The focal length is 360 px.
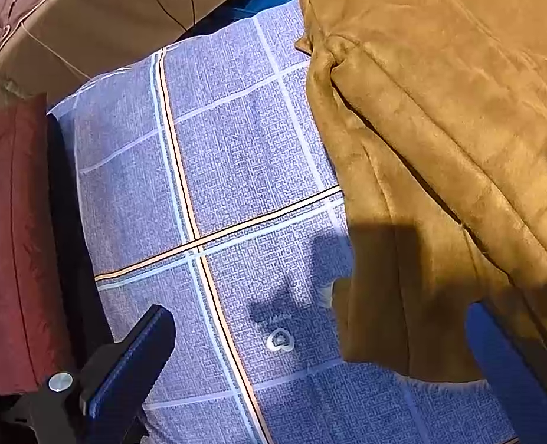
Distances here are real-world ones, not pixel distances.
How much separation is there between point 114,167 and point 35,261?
6.77 inches

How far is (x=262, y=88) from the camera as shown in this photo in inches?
16.62

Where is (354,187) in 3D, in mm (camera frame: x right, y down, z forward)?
(57, -24, 250)

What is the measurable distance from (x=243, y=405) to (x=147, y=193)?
27.6cm

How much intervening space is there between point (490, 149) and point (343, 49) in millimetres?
123

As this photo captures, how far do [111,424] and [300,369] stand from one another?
1.004 ft

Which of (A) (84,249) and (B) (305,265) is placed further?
(A) (84,249)

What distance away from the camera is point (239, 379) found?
371mm

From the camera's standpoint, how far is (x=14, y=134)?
37.4cm

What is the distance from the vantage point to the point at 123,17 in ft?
3.018

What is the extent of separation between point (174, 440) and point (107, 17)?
107.5cm

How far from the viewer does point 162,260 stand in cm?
42.1

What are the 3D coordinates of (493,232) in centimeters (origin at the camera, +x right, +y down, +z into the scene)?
(14.7, 0.9, 21.3)

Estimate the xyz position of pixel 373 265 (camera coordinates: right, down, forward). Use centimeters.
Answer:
(7.2, 3.2, 25.6)

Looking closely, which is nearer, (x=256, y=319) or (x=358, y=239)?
(x=358, y=239)

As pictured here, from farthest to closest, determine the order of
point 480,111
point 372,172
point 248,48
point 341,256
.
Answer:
1. point 248,48
2. point 341,256
3. point 372,172
4. point 480,111

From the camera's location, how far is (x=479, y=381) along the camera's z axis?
0.963ft

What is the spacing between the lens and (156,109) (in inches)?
18.05

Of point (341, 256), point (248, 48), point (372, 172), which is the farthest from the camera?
point (248, 48)

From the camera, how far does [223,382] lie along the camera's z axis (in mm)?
376

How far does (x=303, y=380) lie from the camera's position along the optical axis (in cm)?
35.3

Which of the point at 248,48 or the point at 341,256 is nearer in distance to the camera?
the point at 341,256

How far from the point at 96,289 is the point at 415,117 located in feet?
1.374
